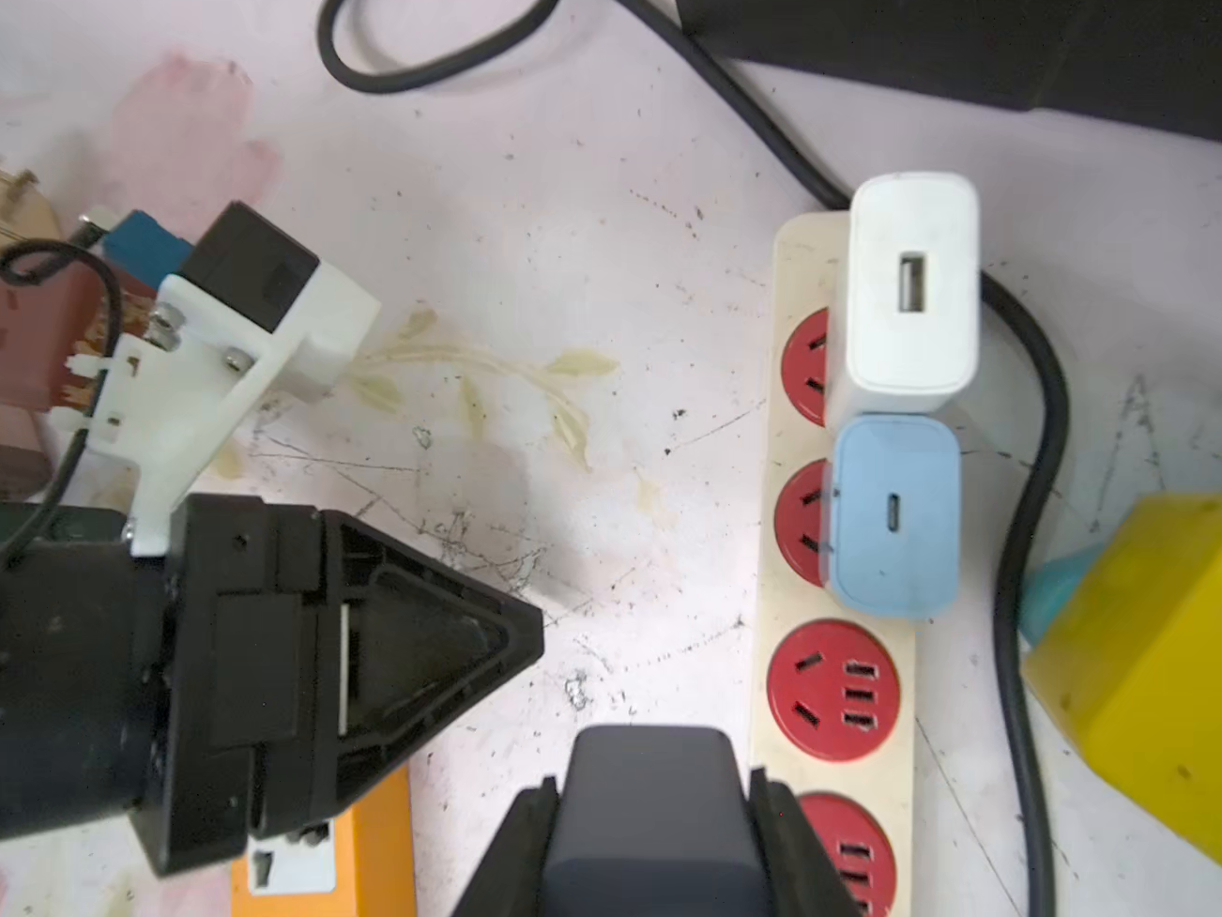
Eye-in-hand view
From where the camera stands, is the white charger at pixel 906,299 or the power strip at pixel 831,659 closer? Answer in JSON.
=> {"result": "white charger"}
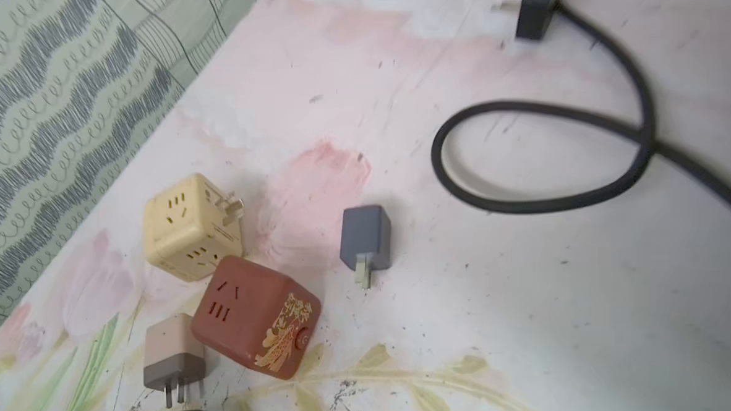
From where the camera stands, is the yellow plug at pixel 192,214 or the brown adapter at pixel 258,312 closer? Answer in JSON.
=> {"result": "brown adapter"}
